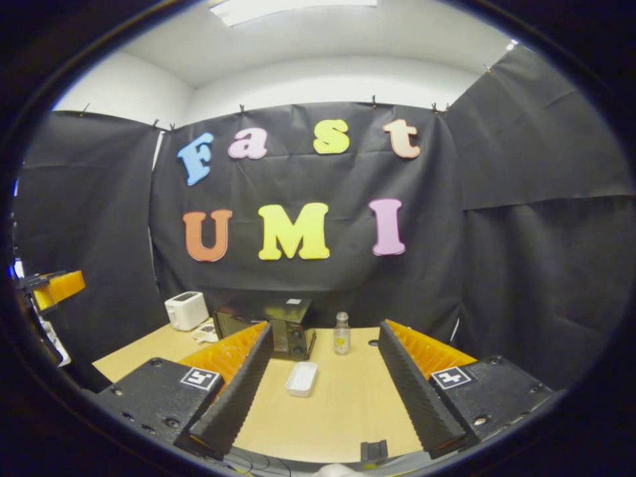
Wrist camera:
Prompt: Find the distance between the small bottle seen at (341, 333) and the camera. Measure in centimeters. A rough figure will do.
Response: 66

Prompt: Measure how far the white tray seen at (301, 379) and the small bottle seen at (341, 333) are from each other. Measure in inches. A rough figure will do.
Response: 9

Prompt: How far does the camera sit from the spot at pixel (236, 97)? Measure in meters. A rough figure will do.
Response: 1.09

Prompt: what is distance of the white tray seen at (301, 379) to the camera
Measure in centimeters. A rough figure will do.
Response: 48

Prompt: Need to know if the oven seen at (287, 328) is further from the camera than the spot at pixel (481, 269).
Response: No.

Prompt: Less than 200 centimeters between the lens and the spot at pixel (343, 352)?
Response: Yes.

